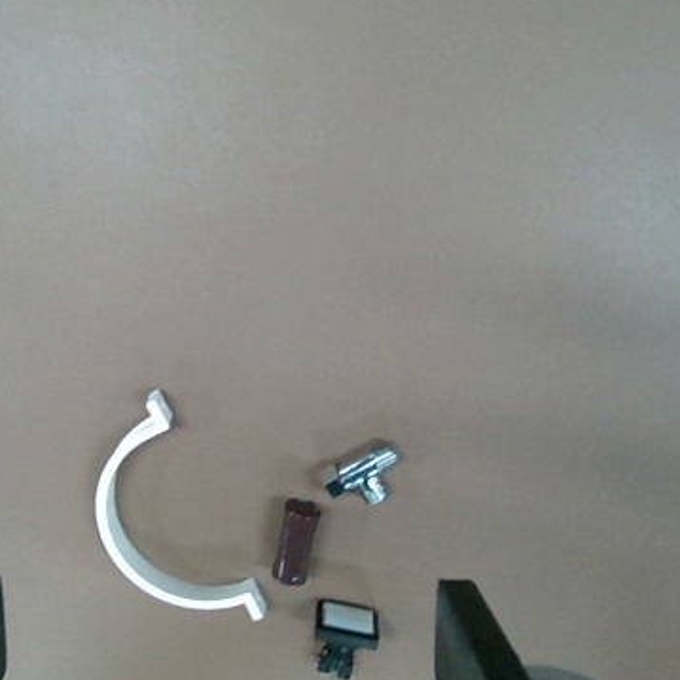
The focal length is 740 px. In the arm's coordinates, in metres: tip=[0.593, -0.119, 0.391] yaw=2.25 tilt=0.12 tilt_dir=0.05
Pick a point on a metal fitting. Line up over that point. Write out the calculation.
Metal fitting: at (355, 472)
Going straight down, the gripper lands at: (288, 331)
Offset right in the image ~ 0.050 m
Offset up in the image ~ -0.106 m
Image right, in the arm's axes = (cos(yaw), sin(yaw)) = (cos(2.25), sin(2.25)) = (-0.628, 0.778)
Image up, in the arm's axes = (-sin(yaw), cos(yaw)) = (-0.778, -0.628)
Move = offset right * image right + offset up * image up = 0.050 * (-0.628, 0.778) + (-0.106) * (-0.778, -0.628) = (0.051, 0.105) m
Target = tip + move = (0.593, -0.119) + (0.051, 0.105) = (0.644, -0.014) m
Distance to move = sqrt(0.051**2 + 0.105**2) = 0.117 m
Already lined up (within 0.02 m)? 0.117 >= 0.02, so no
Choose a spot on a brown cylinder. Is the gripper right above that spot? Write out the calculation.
Brown cylinder: at (300, 523)
Going straight down, the gripper lands at: (288, 331)
Offset right in the image ~ 0.008 m
Offset up in the image ~ -0.145 m
Image right, in the arm's axes = (cos(yaw), sin(yaw)) = (cos(2.25), sin(2.25)) = (-0.628, 0.778)
Image up, in the arm's axes = (-sin(yaw), cos(yaw)) = (-0.778, -0.628)
Move = offset right * image right + offset up * image up = 0.008 * (-0.628, 0.778) + (-0.145) * (-0.778, -0.628) = (0.108, 0.097) m
Target = tip + move = (0.593, -0.119) + (0.108, 0.097) = (0.701, -0.022) m
Distance to move = sqrt(0.108**2 + 0.097**2) = 0.145 m
Lined up (within 0.02 m)? 0.145 >= 0.02, so no
